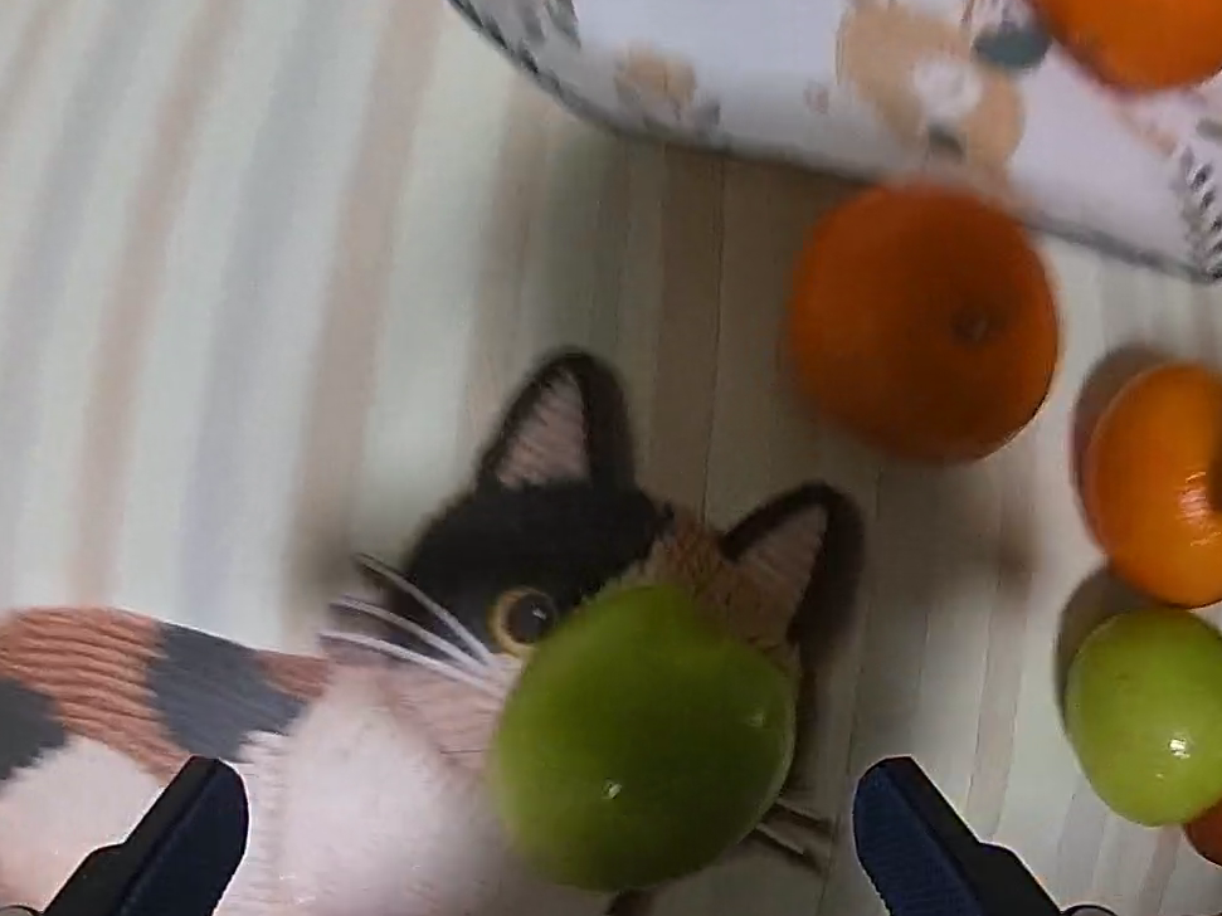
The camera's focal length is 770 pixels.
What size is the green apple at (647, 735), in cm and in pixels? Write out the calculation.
True span ≈ 5.8 cm
Edges: (550, 878), (725, 622)
Apparent span = √((725 - 550)² + (878 - 622)²) = 310 px
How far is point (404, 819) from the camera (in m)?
0.173
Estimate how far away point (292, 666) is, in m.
0.174
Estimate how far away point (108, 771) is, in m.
0.173
